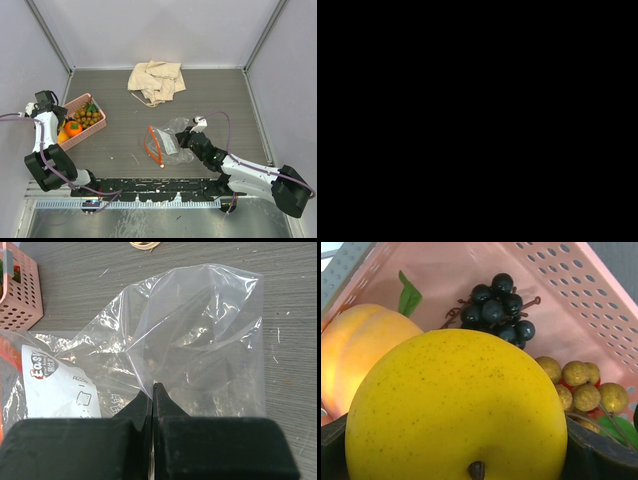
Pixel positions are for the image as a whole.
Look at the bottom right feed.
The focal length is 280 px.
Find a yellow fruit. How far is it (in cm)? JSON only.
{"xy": [444, 404], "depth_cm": 8.2}
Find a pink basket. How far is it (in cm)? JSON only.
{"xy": [601, 283], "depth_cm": 19.2}
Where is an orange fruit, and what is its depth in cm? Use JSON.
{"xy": [352, 361], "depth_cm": 17.1}
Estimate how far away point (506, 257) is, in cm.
24.5
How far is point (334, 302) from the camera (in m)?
0.164
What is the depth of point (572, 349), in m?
0.286
